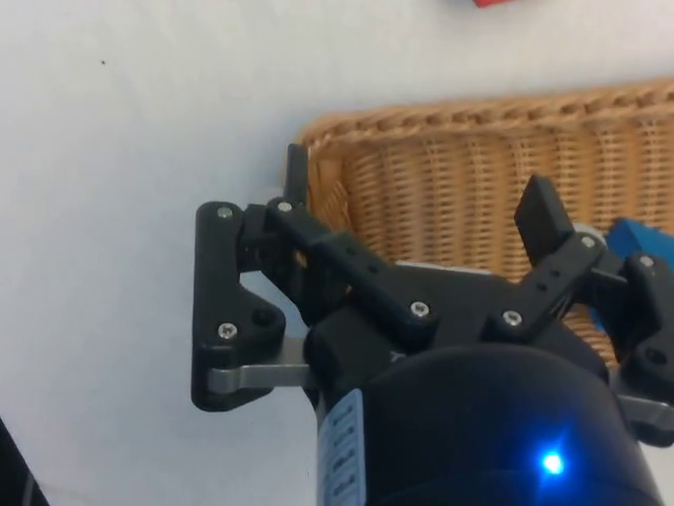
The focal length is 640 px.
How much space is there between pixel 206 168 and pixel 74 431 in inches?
10.45

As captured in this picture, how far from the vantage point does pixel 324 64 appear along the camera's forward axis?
1.180 ft

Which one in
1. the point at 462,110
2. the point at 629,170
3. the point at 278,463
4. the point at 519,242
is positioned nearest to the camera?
the point at 462,110

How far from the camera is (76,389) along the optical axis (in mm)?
496

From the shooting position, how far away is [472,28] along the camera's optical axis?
34.7 cm

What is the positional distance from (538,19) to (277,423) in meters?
0.340

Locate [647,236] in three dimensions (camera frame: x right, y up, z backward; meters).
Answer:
(0.175, 0.016, -0.368)

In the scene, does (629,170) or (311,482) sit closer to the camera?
(629,170)

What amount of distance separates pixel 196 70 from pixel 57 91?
84 millimetres

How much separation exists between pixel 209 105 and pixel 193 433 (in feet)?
0.888

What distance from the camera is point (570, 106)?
1.005 feet

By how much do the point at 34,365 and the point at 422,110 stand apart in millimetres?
355

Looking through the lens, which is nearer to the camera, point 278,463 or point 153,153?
point 153,153

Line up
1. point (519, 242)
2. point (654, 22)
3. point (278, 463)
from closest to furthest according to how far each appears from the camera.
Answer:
point (654, 22), point (519, 242), point (278, 463)

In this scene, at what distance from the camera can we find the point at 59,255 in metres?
0.433

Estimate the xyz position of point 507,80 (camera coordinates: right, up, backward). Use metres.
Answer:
(0.094, 0.102, -0.360)

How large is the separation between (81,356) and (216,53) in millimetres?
253

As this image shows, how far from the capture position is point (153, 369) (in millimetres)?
482

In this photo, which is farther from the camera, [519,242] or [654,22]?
[519,242]

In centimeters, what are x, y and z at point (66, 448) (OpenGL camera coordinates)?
(-22.4, -15.1, -53.1)

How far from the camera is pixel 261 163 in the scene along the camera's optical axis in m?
0.392

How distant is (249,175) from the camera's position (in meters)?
0.396

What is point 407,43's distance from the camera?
0.352 meters
